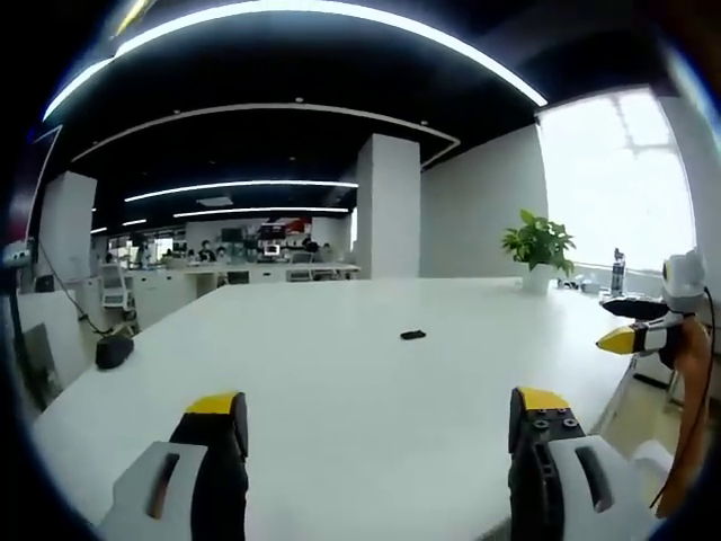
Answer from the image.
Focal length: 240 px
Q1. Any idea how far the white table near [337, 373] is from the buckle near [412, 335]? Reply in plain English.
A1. They're about 17.7 centimeters apart.

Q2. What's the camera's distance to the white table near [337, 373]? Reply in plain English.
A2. Depth: 27.5 centimeters.

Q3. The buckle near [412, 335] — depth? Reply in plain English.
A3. Depth: 40.9 centimeters.

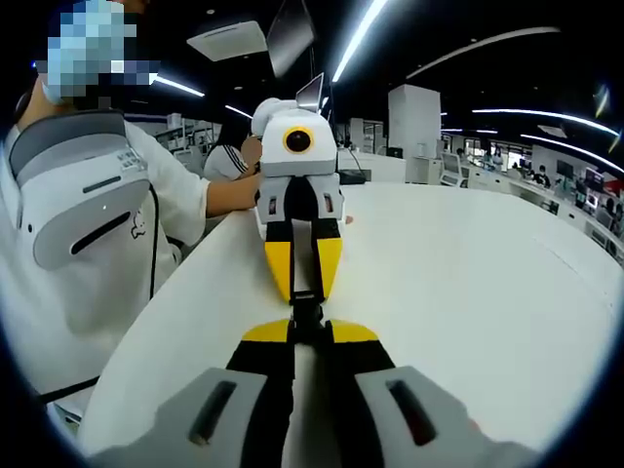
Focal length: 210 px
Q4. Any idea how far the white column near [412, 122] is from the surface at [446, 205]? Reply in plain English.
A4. They're about 499.2 centimeters apart.

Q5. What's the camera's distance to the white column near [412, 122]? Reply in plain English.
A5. Depth: 405.4 centimeters.

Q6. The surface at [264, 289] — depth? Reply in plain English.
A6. Depth: 17.5 centimeters.

